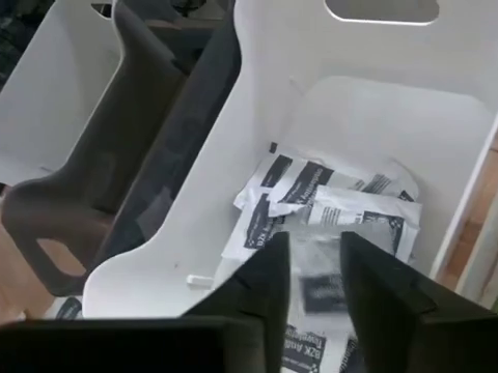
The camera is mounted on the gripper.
How far should I advance the hand so its fingertips are level with the blurred packet seen at x=314, y=295? (in millimeters) Leave out the unit.
34

Looking at the wrist feed, should the fingers be moved up or down to point at the blurred packet seen at x=314, y=295?
down

